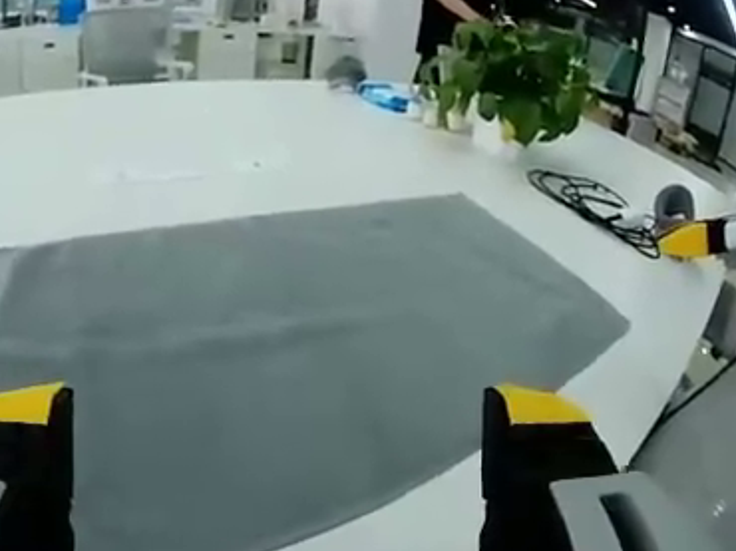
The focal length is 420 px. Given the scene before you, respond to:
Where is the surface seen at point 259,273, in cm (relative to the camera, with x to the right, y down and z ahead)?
(-10.4, -0.1, 39.9)

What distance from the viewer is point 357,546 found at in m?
0.215

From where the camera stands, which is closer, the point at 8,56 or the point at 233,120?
the point at 233,120

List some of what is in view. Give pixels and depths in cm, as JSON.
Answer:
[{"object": "potted plant", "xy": [512, 82], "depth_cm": 72.4}, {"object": "grey towel", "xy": [239, 345], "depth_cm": 32.2}, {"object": "white table", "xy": [154, 148], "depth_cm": 58.5}]

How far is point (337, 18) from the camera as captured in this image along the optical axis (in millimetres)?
3322

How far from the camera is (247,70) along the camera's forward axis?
255.5 cm

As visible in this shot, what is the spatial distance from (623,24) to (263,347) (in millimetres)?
2252

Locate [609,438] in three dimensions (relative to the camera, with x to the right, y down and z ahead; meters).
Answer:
(0.215, 0.150, 0.306)

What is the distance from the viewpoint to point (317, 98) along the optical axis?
39.17 inches

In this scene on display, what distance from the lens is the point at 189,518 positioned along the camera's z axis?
201 millimetres

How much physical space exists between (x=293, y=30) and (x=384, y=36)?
870mm

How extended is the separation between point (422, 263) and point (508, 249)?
0.143m

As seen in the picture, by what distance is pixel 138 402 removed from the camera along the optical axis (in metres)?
0.253

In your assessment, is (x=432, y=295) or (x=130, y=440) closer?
(x=130, y=440)

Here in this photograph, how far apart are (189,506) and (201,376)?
10.5cm

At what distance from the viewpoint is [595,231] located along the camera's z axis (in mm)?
649

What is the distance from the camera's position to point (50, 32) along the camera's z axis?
1670 mm

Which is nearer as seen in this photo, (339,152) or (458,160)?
(339,152)
